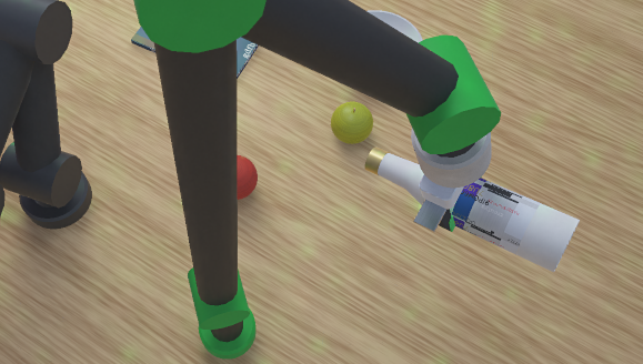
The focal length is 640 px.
what is distance between the bottle at (491, 212) and pixel (39, 223)
In metres, please.
Answer:
0.657 metres.
What's the depth of the bottle at (491, 212) in this frame in metres?
Answer:
0.682 metres.
Pixel (59, 145) is it farther from camera than pixel (436, 135)? True or false?
Answer:
True.
What's the distance from my viewpoint to pixel (71, 147) in metres?
Answer:
1.028 metres.
Let me know the depth of pixel (63, 148). In metres, please.
Answer:
1.026 metres.
please estimate depth for pixel (513, 70)
In metres, please.
Answer:
1.151 metres.
How far is pixel (357, 133) from where the picture was taken in metres?
Answer:
1.017 metres.
